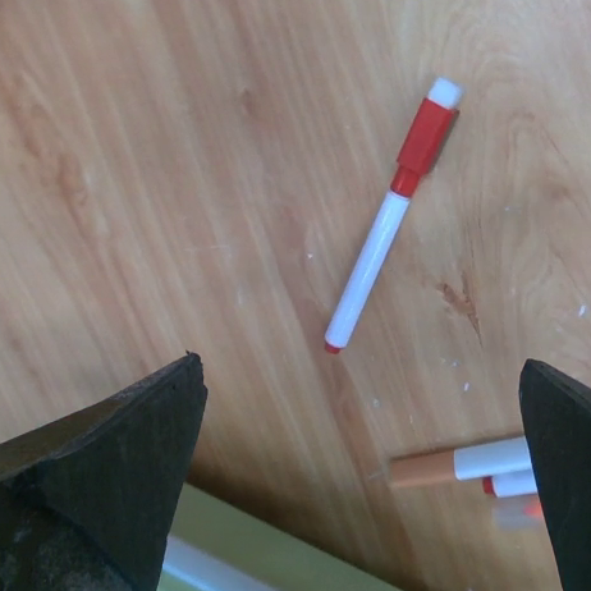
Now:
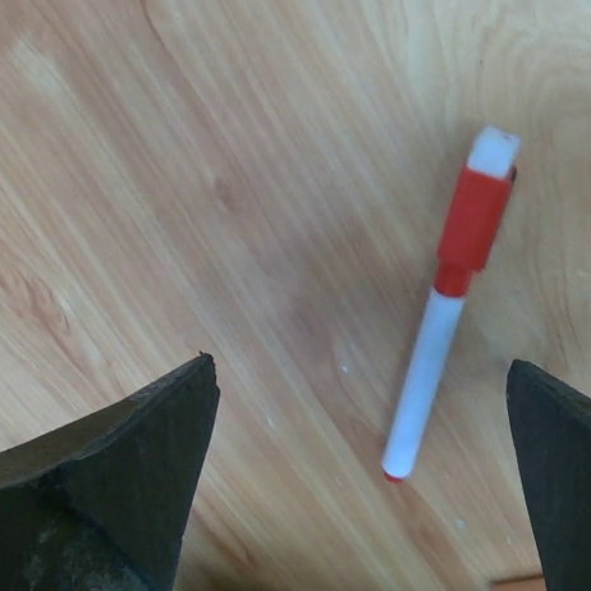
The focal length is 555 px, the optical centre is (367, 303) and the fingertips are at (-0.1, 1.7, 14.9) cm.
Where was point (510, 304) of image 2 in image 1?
[441, 213]
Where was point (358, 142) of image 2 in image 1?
[355, 77]
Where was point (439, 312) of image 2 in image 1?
[390, 206]
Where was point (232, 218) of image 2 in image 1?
[249, 121]
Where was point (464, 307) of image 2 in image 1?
[408, 208]
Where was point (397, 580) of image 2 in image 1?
[314, 455]
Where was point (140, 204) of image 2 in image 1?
[178, 100]
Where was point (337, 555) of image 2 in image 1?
[268, 431]
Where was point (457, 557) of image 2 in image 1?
[368, 434]
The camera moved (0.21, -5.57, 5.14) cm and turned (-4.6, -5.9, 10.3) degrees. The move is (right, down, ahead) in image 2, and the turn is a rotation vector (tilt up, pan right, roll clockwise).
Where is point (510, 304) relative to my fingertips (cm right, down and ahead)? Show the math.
Match in image 1: (441, 213)
Lens distortion: small
Corrected for the turn = (441, 213) rotated by (4.6, 5.9, -10.3) degrees = (480, 147)
Shift in y = 147 - 304 = -157 px
Pixels from centre = 147 - 303 = -156 px
Depth = (focal length * move down - pixels from centre * move ahead) / shift = (555 * (-5.57) - (-156) * 5.14) / (-157) = (-3091.35 - (-801.84)) / (-157) = -2289.51 / (-157) = 14.6 cm
Right of the camera = (x - centre x) * depth / focal length = (510 - 367) * 14.6 / 555 = 3.8 cm
Down from the camera = (y - centre y) * depth / focal length = (304 - 303) * 14.6 / 555 = 0.0 cm
Offset = (right, down, depth) - fingertips = (3.8, 0.0, 14.6) - (-0.1, 1.7, 14.9) = (3.9, -1.7, -0.3) cm
Between the fingers? maybe
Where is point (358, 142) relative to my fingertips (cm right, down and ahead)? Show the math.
Match in image 1: (355, 77)
Lens distortion: small
Corrected for the turn = (355, 77) rotated by (4.6, 5.9, -10.3) degrees = (367, 24)
Shift in y = 24 - 142 = -118 px
Pixels from centre = 24 - 303 = -279 px
Depth = (focal length * move down - pixels from centre * move ahead) / shift = (555 * (-5.57) - (-279) * 5.14) / (-118) = (-3091.35 - (-1434.06)) / (-118) = -1657.29 / (-118) = 14.0 cm
Right of the camera = (x - centre x) * depth / focal length = (358 - 367) * 14.0 / 555 = -0.2 cm
Down from the camera = (y - centre y) * depth / focal length = (142 - 303) * 14.0 / 555 = -4.1 cm
Offset = (right, down, depth) - fingertips = (-0.2, -4.1, 14.0) - (-0.1, 1.7, 14.9) = (-0.1, -5.8, -0.9) cm
Between the fingers? no
